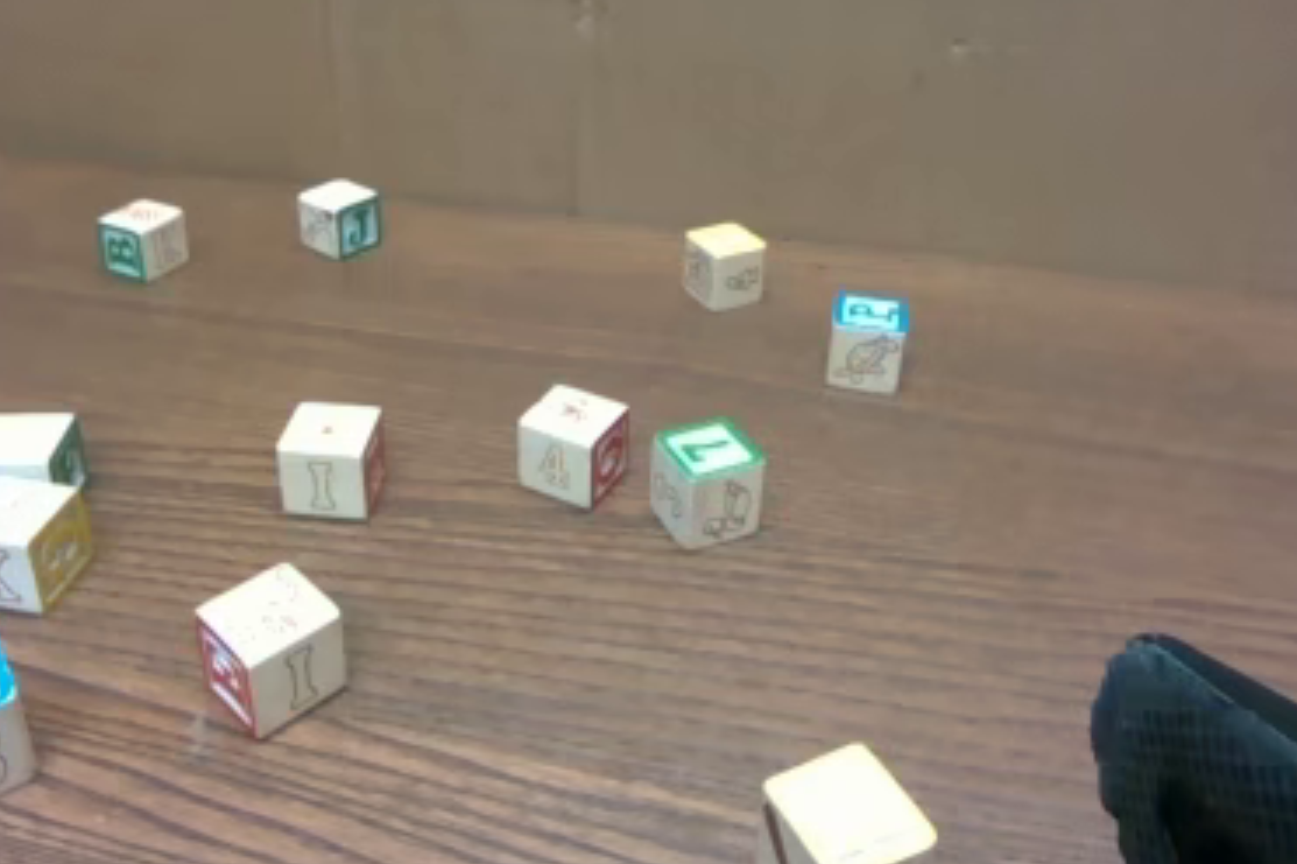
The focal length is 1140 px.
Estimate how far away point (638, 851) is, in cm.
28.6
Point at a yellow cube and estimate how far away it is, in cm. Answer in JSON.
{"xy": [851, 823], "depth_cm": 25.9}
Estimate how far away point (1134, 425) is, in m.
0.460
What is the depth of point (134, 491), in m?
0.418
